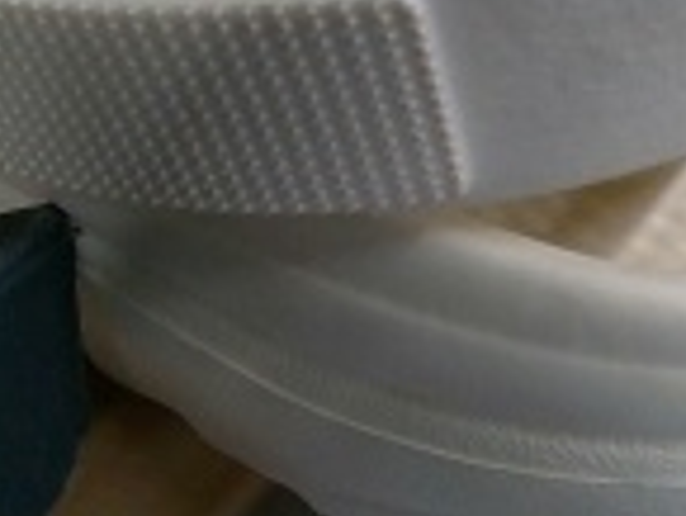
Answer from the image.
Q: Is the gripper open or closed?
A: It can't be told from this photo, because no pair of gripper fingers is clearly visible.
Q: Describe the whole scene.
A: This is a blurry close-up of smooth, curved, pale grey-white pieces that look like parts of a rubber shoe. The upper piece has a patch of small raised bumps, and the lower one has a raised line and a finely textured band along its side. A dark blue shape is at the left edge, with brown and tan areas visible behind.
Q: Given the spot at (73, 281) and the spot at (229, 120), return the one closer to the camera.
A: the spot at (229, 120)
Q: Depth to the spot at (480, 111), please. (Unit: centimetres)
A: about 6.3 centimetres
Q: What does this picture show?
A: It shows a close-up of a pale, curved, rubbery object, probably a shoe, with a bumpy textured band across the top.
Q: Tell me the distance from the viewpoint to the ribbed heel strap at pixel (442, 16). (Unit: centimetres)
A: about 5.8 centimetres
